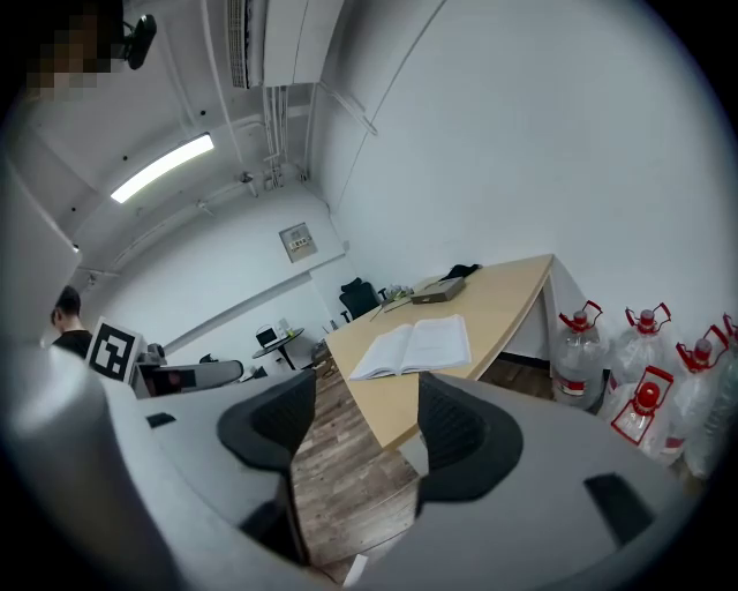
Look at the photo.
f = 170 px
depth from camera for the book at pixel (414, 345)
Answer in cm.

50.9 cm

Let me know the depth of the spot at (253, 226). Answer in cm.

238.7 cm

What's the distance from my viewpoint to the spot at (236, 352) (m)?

2.229 m

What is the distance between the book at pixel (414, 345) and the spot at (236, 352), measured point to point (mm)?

2881 mm

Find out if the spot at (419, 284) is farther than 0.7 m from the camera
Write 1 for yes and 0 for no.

1

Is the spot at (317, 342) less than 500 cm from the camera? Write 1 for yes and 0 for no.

1

